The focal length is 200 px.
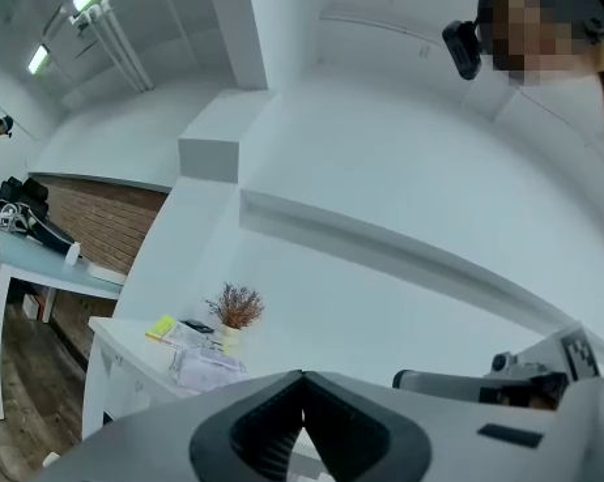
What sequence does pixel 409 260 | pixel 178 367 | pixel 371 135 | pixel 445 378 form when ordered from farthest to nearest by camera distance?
pixel 371 135 → pixel 409 260 → pixel 178 367 → pixel 445 378

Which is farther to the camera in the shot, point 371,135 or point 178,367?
point 371,135

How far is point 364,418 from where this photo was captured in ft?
0.168

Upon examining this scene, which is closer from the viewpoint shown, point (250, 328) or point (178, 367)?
point (178, 367)

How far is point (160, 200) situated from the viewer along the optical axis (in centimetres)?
126.3

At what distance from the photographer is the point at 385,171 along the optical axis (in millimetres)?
965

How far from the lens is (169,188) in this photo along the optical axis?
1133 millimetres

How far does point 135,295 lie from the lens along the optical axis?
2.539 feet

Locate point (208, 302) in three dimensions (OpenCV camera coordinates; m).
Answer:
(-0.378, 0.240, 0.721)

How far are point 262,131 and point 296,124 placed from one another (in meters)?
0.243

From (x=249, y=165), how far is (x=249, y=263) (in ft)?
1.699

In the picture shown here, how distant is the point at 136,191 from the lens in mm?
1315

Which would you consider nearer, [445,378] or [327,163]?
[445,378]

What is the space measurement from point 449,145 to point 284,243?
1.185m

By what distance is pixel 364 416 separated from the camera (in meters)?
0.052

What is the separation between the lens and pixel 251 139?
96.0cm

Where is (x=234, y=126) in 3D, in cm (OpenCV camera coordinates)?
(-34.1, -60.2, 94.3)

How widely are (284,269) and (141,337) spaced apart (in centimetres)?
67.6

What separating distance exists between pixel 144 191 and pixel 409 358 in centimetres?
206.5

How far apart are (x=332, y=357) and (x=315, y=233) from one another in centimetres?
62.4

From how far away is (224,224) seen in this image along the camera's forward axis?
37.03 inches

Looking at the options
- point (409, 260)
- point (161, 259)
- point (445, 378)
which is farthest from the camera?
point (409, 260)

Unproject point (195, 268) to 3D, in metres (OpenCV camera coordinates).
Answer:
(-0.474, 0.112, 0.807)
